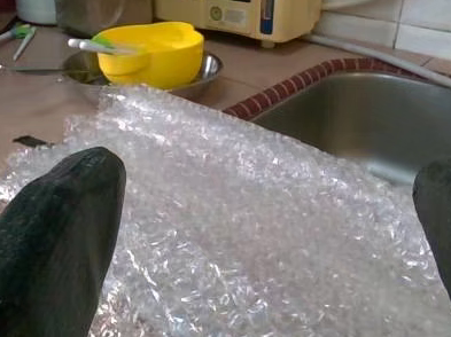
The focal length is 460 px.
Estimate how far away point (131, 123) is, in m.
0.345
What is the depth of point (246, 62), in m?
0.583
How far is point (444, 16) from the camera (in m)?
0.613
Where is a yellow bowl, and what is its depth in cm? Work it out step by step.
Location: (166, 63)
Edges: (98, 55), (202, 55)
Apparent span = 202 − 98 = 104 px
Physical span ≈ 10.2 cm
Depth = focal length × physical span ÷ apparent span = 460 × 10.2 ÷ 104 = 45.1 cm
